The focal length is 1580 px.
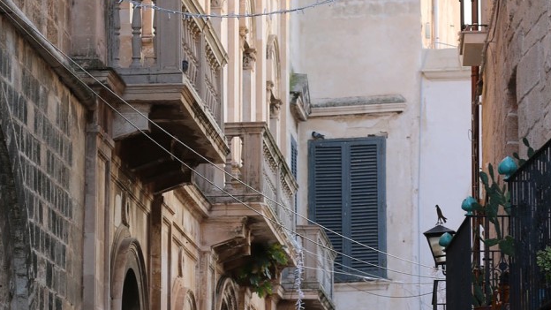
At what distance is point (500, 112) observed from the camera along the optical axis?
1500 cm

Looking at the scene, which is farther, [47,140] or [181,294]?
[181,294]

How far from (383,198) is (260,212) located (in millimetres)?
10219

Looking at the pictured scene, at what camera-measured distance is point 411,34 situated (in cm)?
3065

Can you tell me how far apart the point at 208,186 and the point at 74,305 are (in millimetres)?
6569

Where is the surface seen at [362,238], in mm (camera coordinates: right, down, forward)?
(1648, 1589, 29925)

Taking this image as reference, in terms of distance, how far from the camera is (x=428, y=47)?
31.1 meters

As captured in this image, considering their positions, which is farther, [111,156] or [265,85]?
[265,85]

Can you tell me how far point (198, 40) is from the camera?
51.6 ft

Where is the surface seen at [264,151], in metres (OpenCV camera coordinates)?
(-0.14, -0.05, 20.67)

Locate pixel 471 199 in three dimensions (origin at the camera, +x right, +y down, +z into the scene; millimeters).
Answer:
(1590, 359, 12827)

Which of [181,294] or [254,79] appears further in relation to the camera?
[254,79]

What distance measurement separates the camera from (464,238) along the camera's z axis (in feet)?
39.5

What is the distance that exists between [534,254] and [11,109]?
4525mm

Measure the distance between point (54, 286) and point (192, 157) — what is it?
154 inches

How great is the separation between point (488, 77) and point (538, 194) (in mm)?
7623

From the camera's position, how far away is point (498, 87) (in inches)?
598

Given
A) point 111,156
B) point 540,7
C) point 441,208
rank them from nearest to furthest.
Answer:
point 540,7 → point 111,156 → point 441,208

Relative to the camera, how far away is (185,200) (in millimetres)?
18864

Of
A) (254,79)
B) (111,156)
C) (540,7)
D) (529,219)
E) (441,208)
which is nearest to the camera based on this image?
(529,219)

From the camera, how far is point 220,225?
2017cm

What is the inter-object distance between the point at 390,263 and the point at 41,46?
17.7 metres

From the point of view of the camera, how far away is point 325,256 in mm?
26627
